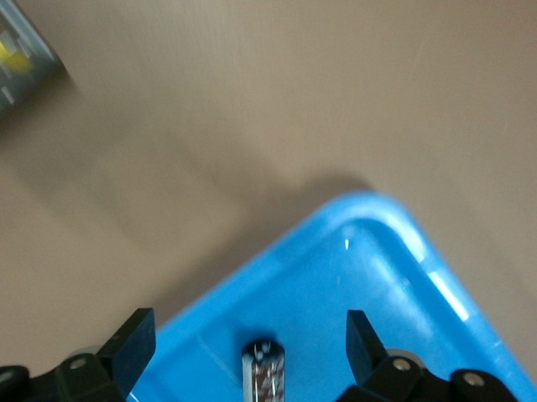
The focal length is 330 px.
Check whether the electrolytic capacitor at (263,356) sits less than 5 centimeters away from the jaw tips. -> No.
